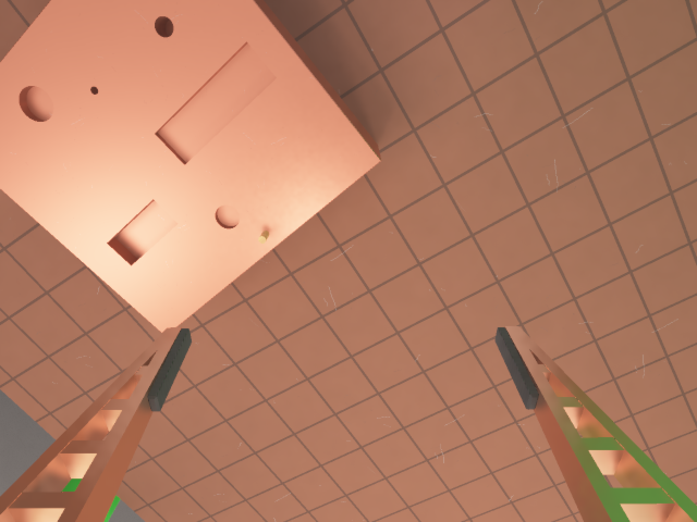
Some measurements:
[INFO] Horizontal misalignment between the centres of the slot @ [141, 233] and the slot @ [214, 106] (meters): 0.099 metres
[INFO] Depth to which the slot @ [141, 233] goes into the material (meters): 0.011 metres
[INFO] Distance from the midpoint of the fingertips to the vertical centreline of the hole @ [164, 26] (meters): 0.138 metres
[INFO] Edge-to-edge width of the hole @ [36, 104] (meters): 0.021 metres
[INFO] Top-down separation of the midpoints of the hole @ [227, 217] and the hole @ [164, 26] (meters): 0.113 metres
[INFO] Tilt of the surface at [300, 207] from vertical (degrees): 90 degrees
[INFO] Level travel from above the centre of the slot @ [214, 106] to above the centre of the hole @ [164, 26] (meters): 0.048 metres
